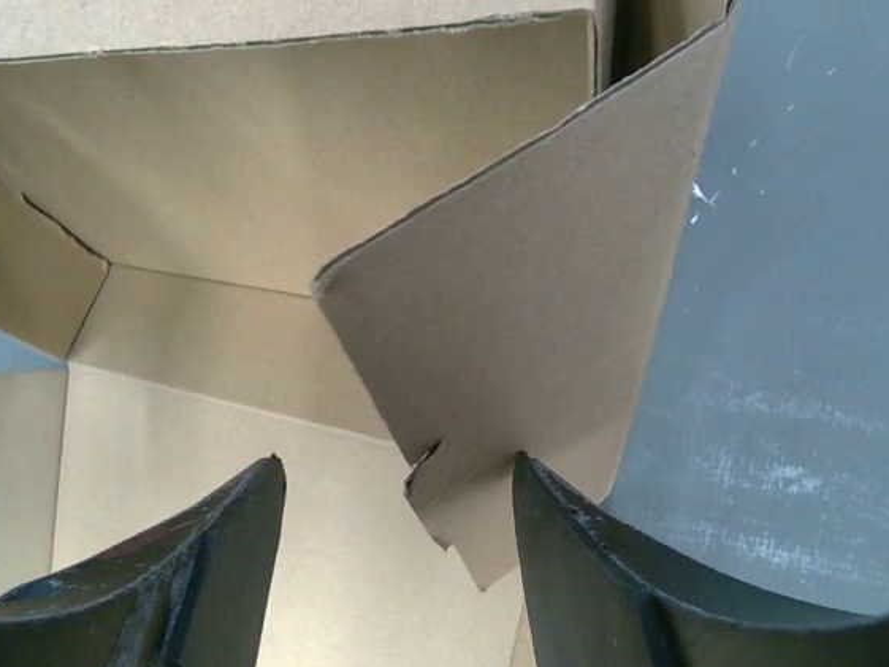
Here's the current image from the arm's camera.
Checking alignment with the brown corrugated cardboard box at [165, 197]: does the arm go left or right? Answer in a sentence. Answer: The brown corrugated cardboard box at [165, 197] is positioned to the gripper's left.
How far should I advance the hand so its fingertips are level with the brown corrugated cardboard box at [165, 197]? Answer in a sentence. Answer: The forward distance from the fingertips along the tool axis to the brown corrugated cardboard box at [165, 197] is 13.3 cm.
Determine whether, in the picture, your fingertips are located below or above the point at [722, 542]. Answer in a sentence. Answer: In the picture, the fingertips are above the point at [722, 542].
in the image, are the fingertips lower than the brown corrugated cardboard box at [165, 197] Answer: Yes.
